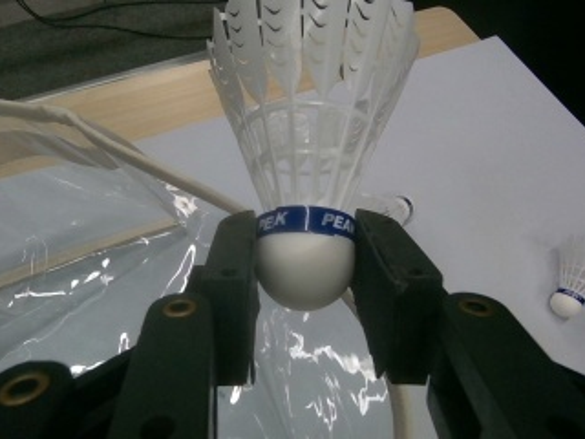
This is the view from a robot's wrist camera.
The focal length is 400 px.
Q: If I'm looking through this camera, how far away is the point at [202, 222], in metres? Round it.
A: About 0.37 m.
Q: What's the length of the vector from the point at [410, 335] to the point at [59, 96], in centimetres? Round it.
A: About 47 cm.
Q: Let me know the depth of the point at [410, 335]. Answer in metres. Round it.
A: About 0.08 m.
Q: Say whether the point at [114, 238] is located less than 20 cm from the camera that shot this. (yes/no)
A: No.
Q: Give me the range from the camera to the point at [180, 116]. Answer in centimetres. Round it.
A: About 44 cm.
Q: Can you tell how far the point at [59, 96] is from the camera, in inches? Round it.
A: About 17 in.
